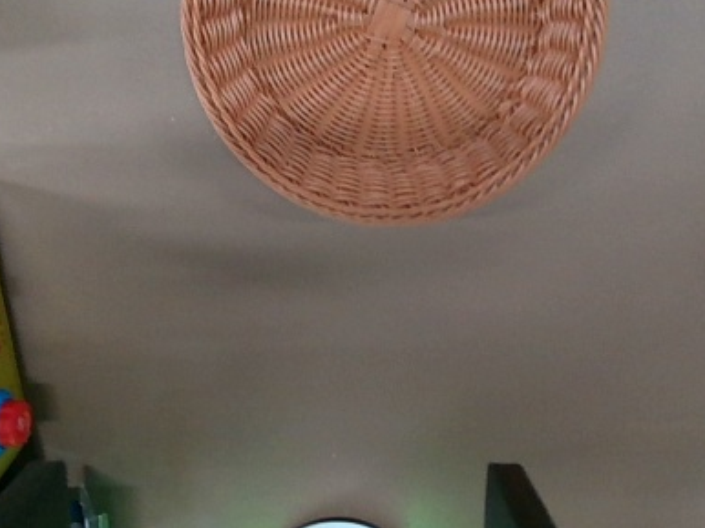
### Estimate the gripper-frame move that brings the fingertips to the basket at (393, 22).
5.8 cm right, then 15.7 cm up, then 39.9 cm forward

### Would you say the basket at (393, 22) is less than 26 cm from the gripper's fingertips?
No

